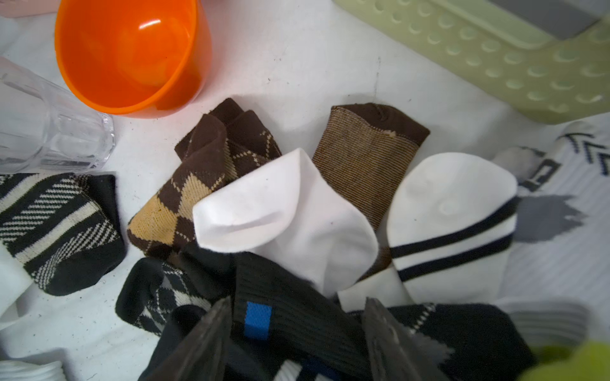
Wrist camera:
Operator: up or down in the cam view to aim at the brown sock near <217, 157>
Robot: up
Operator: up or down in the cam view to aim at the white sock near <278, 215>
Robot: up
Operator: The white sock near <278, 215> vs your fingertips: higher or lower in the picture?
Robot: higher
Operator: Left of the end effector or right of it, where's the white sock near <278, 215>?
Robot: left
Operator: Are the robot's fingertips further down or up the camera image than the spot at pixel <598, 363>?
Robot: up
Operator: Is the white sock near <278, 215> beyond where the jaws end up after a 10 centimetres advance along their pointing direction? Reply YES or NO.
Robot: NO
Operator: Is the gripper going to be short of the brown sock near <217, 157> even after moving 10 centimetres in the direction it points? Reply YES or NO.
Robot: NO
